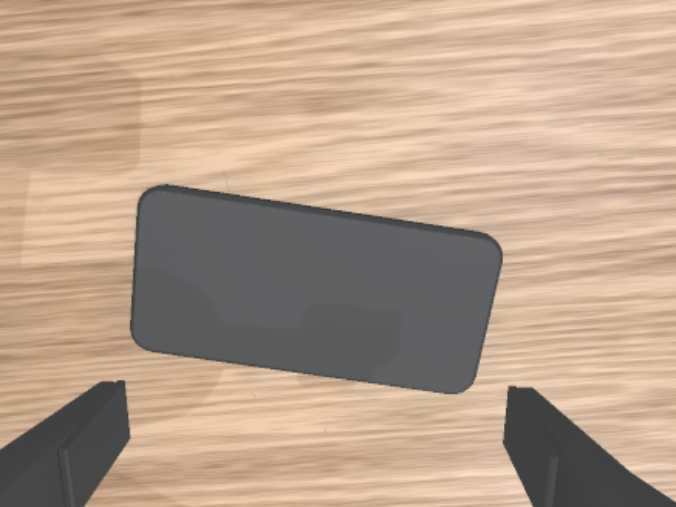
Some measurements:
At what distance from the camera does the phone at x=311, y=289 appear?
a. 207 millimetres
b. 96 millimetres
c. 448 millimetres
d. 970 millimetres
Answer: a.
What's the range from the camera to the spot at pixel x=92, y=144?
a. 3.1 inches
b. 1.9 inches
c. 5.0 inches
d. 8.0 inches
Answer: d.
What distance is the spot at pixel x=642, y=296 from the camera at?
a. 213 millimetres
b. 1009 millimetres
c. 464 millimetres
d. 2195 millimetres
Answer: a.
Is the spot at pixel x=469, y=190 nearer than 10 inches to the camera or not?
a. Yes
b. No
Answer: a.
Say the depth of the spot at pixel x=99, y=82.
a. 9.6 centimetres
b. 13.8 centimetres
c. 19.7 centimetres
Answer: c.
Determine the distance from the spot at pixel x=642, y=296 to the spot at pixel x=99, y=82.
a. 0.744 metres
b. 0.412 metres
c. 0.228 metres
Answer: c.
